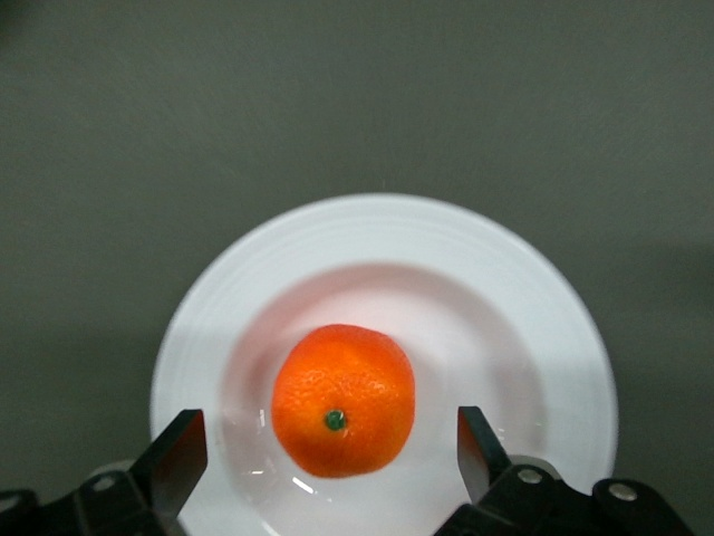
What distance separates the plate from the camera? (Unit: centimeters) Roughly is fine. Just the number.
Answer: 20
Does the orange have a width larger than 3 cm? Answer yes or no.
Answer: yes
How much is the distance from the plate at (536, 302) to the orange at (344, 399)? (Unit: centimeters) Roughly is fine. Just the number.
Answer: 10
